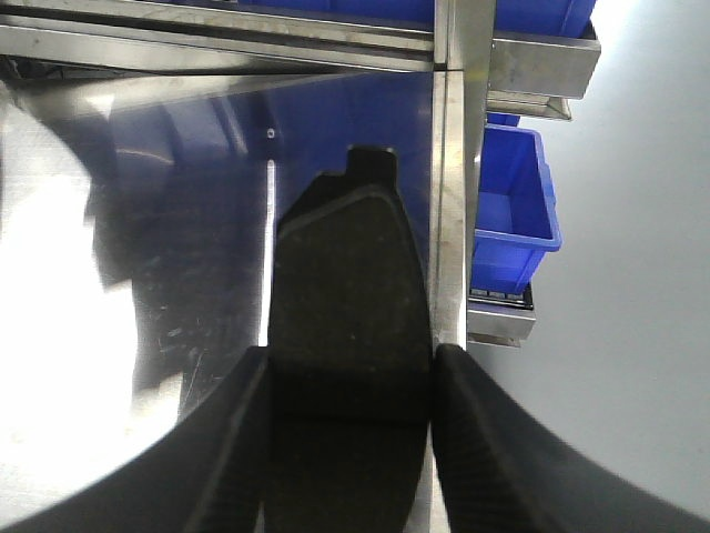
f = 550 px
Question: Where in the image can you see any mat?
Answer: I can't see the mat here.

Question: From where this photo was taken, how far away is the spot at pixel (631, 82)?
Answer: 2018 mm

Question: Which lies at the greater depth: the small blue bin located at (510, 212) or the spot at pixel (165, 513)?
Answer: the small blue bin located at (510, 212)

